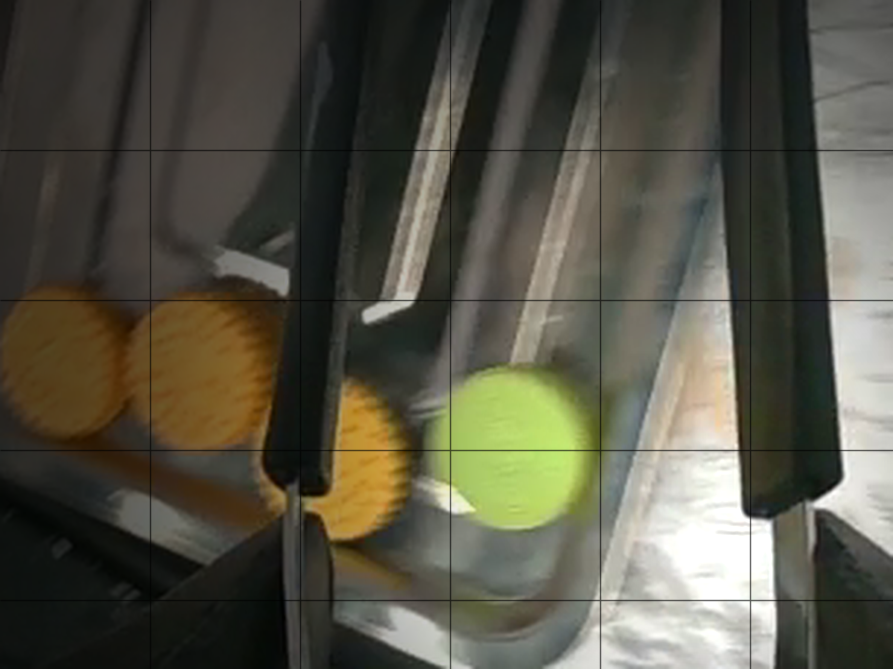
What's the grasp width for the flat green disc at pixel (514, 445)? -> ~5.0 cm
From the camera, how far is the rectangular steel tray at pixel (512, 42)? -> ~34.5 cm
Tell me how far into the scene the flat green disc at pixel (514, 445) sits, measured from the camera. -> ~35.1 cm
